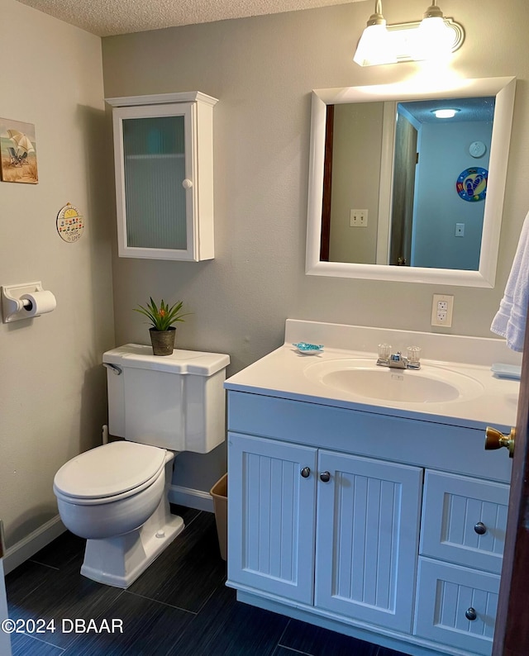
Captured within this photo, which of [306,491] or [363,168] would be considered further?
[363,168]

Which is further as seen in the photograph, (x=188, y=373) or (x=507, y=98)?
(x=188, y=373)

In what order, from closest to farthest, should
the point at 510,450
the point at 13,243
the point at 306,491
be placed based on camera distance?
the point at 510,450 < the point at 306,491 < the point at 13,243

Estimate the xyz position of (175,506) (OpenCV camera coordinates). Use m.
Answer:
(-0.42, 0.84, 2.58)

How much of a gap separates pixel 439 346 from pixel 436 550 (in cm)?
73

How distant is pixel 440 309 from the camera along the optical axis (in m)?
1.98

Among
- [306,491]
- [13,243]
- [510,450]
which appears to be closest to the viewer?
[510,450]

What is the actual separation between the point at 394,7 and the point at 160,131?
3.17 ft

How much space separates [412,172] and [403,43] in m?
0.42

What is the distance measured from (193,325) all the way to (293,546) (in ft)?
3.46

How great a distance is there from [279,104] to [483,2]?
29.7 inches

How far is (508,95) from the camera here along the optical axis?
175 centimetres

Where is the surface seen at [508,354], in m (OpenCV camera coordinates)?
(0.85, 0.09, 1.89)

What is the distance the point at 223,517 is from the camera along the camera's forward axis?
211 centimetres

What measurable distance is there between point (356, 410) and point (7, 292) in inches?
52.1

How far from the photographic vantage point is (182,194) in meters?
2.19

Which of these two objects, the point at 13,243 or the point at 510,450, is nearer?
the point at 510,450

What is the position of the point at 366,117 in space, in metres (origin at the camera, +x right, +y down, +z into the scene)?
(0.37, -0.76, 1.98)

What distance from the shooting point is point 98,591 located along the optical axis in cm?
199

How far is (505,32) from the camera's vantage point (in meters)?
1.74

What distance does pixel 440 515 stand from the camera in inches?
60.5

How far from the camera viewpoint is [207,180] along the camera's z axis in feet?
7.19

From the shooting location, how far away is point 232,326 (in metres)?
2.34
